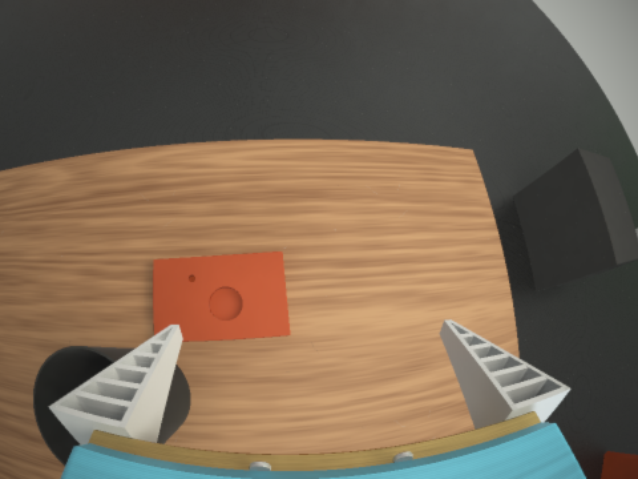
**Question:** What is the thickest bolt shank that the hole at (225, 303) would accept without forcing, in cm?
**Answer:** 3.2

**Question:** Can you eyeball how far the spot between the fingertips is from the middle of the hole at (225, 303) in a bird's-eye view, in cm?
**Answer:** 6.5

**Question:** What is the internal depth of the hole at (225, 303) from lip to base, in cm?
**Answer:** 0.6

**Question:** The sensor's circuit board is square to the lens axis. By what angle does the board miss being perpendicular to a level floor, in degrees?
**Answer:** 69

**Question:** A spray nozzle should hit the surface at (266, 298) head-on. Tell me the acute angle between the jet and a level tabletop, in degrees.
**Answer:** 90

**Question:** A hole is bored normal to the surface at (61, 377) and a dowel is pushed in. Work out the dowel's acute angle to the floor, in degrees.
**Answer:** 1

